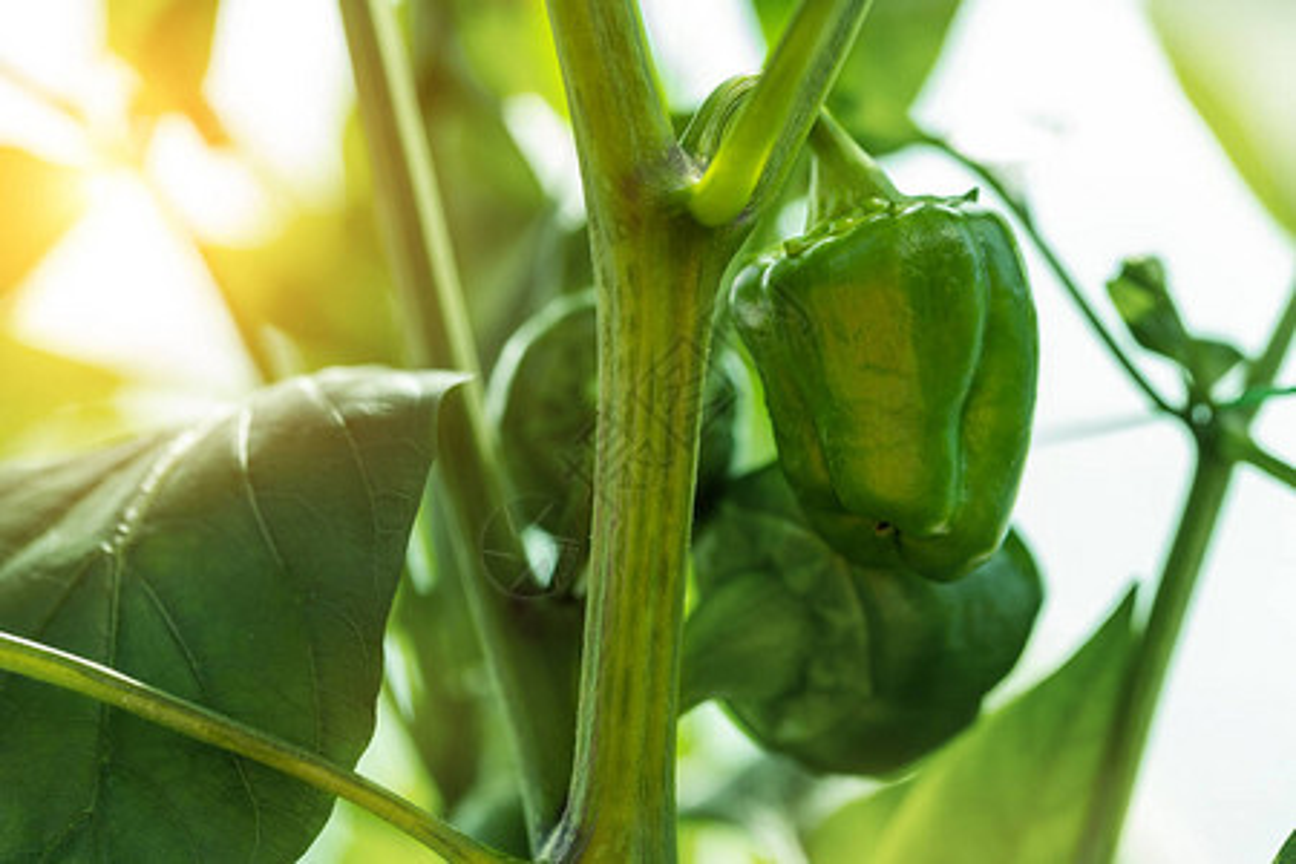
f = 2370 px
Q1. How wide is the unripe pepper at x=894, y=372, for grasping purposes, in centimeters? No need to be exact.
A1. 5 cm

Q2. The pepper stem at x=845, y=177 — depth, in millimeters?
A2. 444 mm

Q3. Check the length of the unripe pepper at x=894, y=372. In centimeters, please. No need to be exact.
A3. 8 cm

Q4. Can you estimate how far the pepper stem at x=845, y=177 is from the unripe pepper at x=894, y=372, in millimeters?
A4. 43 mm

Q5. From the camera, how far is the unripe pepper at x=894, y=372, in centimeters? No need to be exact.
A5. 42 cm

